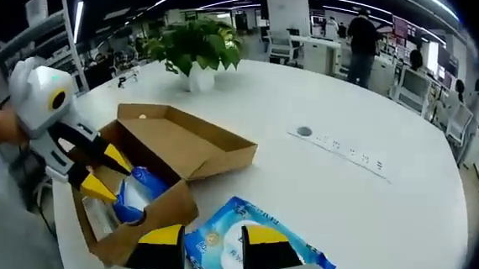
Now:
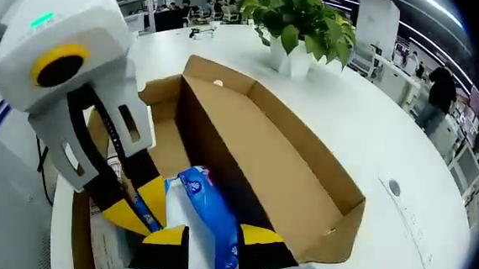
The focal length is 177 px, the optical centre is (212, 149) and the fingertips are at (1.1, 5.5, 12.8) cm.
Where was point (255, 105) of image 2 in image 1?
[171, 122]
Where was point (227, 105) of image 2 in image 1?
[151, 129]
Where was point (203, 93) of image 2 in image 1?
[133, 127]
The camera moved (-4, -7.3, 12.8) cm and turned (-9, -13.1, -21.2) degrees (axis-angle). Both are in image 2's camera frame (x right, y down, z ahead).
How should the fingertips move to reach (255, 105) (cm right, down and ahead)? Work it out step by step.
In image 1: (171, 122)
Lens distortion: too large to triangulate
Depth by eye ~ 32.7 cm
Right of the camera ~ 8.2 cm
Down from the camera ~ -8.4 cm
From the fingertips = (right, down, depth) - fingertips = (8.2, -8.4, 32.7) - (1.1, 5.5, 12.8) = (7.1, -13.9, 19.9) cm
Would the fingertips close on that exact spot? no
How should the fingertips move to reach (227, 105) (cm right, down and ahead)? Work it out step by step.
In image 1: (151, 129)
Lens distortion: too large to triangulate
Depth by eye ~ 25.0 cm
Right of the camera = (x - centre x) * depth / focal length = (227 - 212) * 25.0 / 177 = 2.1 cm
Down from the camera = (y - centre y) * depth / focal length = (105 - 149) * 25.0 / 177 = -6.2 cm
From the fingertips = (right, down, depth) - fingertips = (2.1, -6.2, 25.0) - (1.1, 5.5, 12.8) = (1.0, -11.7, 12.2) cm
Would the fingertips close on that exact spot? no
